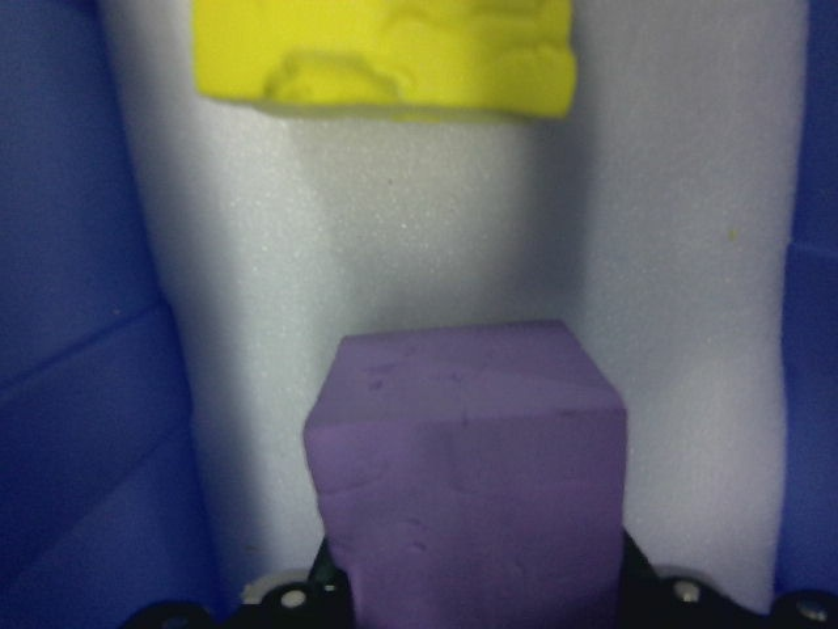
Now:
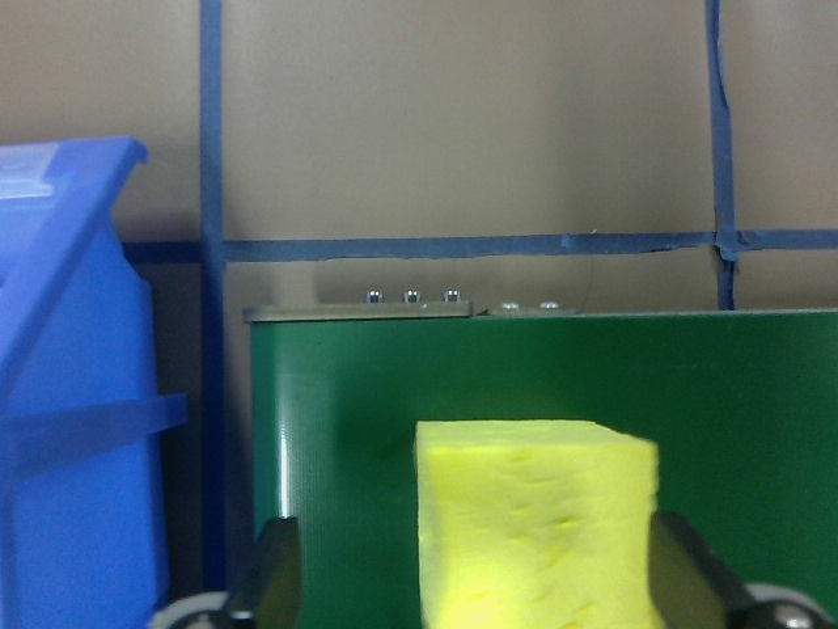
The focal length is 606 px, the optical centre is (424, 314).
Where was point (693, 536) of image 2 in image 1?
on the gripper
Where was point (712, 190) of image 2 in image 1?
out of view
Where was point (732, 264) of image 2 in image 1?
out of view
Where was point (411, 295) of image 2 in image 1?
out of view
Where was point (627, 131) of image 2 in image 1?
out of view
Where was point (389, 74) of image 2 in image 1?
out of view
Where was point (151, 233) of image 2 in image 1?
out of view
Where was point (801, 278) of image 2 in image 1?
out of view
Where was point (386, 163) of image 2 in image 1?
out of view
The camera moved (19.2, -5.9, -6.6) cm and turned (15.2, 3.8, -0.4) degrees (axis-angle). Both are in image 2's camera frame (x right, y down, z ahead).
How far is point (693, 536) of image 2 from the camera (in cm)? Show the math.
Same point in image 1: it moves with the camera, so can't triangulate
Depth by eye ~ 12.8 cm
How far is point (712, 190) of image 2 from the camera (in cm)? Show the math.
Same point in image 1: out of view, so can't triangulate
Depth by eye ~ 31.6 cm
